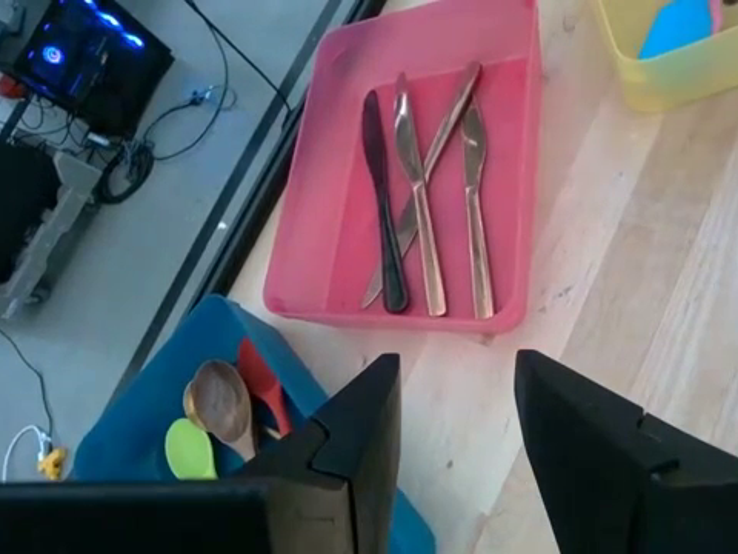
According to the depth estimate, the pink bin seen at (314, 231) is 0.42 m from the camera.
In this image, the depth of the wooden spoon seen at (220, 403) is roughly 0.41 m.
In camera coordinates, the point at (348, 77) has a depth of 0.46 m.
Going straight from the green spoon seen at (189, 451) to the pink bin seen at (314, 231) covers 0.21 m.
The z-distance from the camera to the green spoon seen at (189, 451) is 0.41 m.
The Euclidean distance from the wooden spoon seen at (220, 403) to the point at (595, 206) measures 0.32 m.
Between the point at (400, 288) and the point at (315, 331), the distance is 0.09 m.
